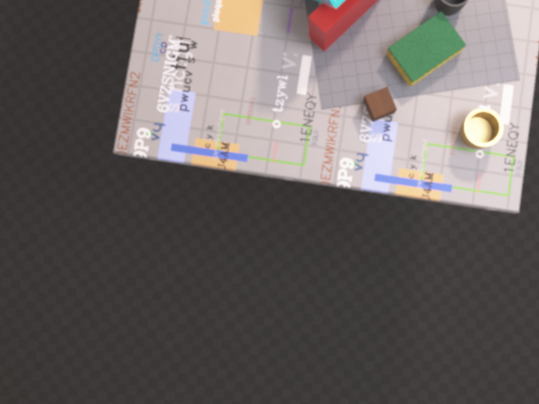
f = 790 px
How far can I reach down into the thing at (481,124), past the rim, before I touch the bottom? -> Approximately 1.7 in.
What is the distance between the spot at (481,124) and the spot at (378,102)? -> Approximately 6.2 in.
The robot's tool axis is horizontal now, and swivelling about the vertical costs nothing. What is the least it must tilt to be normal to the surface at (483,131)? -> Approximately 90 degrees.
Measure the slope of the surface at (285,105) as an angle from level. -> Approximately 0 degrees.
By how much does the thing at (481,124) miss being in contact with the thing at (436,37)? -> Approximately 3.3 in.
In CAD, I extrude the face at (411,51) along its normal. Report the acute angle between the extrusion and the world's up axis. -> Approximately 0 degrees.
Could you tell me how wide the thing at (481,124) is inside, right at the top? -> Approximately 1.8 in.
